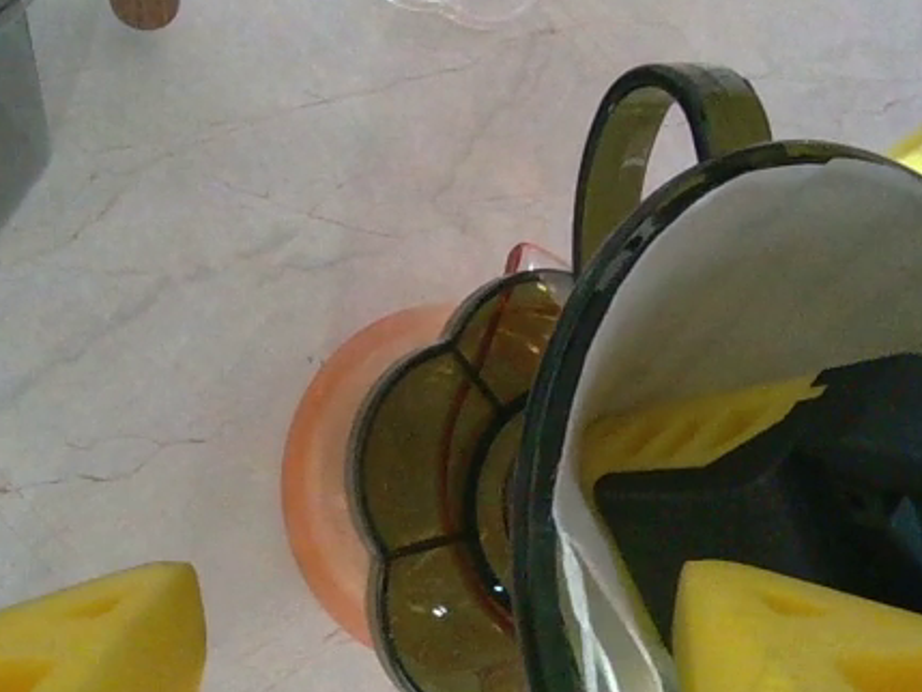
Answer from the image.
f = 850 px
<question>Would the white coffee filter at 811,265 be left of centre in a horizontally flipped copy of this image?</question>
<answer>yes</answer>
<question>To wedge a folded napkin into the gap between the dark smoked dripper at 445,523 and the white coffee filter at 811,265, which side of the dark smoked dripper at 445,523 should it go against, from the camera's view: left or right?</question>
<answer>right</answer>
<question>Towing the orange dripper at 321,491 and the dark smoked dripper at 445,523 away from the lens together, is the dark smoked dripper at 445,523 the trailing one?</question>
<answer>yes</answer>
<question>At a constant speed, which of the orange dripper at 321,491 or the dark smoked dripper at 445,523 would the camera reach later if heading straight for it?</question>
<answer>the orange dripper</answer>
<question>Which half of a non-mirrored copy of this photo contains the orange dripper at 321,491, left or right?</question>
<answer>left</answer>
